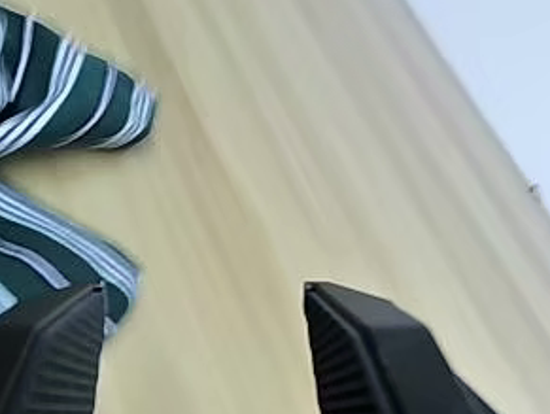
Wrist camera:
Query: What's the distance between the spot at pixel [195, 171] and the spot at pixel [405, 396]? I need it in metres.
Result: 0.219
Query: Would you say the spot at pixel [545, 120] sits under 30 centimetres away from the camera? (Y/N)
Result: N
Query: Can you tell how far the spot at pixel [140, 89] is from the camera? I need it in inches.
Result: 10.1
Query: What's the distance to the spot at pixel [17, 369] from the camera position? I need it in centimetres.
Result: 6.5
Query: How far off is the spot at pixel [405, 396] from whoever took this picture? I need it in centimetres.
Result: 6.6
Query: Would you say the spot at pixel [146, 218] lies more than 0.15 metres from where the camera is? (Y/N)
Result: Y
